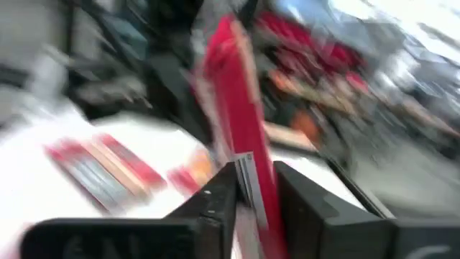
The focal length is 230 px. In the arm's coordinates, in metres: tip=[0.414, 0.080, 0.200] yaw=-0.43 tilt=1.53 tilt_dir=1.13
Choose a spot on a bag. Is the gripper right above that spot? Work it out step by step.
Bag: pixel (237, 123)
Spot straight below the gripper: below the image
Error right in the image: about -0.016 m
Error up in the image: about -0.014 m, after correcting for the viewing angle (in raw pixels, the point is above the landing spot)
Image right, in the arm's axes = (cos(yaw), sin(yaw)) = (cos(-0.43), sin(-0.43)) = (0.909, -0.417)
Image up, in the arm's axes = (-sin(yaw), cos(yaw)) = (0.417, 0.909)
Move = error right * image right + error up * image up = -0.016 * (0.909, -0.417) + (-0.014) * (0.417, 0.909) = (-0.020, -0.006) m
Goal = tip + move = (0.414, 0.080) + (-0.020, -0.006) = (0.394, 0.074) m
Length of the move = sqrt((-0.020)^2 + (-0.006)^2) = 0.021 m
Lined up (within 0.02 m)? 0.021 >= 0.02, so no
